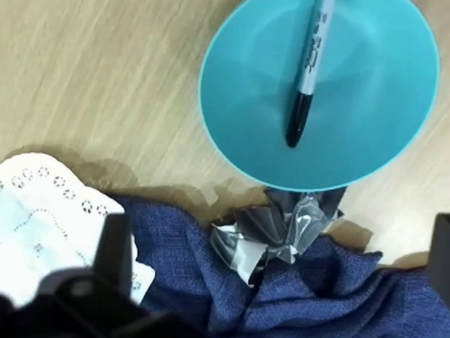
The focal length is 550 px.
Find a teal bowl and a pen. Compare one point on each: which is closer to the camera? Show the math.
Teal bowl: at (377, 83), depth ≈ 45.1 cm
Pen: at (326, 1), depth ≈ 40.7 cm
Compare the depths: 40.7 < 45.1
Answer: pen
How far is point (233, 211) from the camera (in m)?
0.531
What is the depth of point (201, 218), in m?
0.538
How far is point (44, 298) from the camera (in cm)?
11.8
